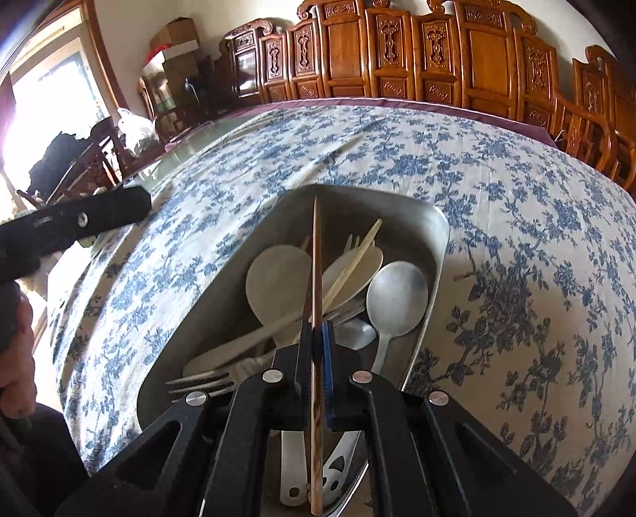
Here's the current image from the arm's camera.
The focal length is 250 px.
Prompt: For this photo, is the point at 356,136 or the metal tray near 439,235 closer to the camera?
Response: the metal tray near 439,235

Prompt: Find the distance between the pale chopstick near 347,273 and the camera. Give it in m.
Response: approximately 0.160 m

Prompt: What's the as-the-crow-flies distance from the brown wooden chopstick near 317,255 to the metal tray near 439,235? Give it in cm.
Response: approximately 7.8 cm

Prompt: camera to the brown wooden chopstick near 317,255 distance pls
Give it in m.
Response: approximately 0.146 m

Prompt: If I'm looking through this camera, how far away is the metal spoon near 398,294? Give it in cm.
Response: approximately 14.5 cm

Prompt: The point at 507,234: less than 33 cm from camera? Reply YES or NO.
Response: YES

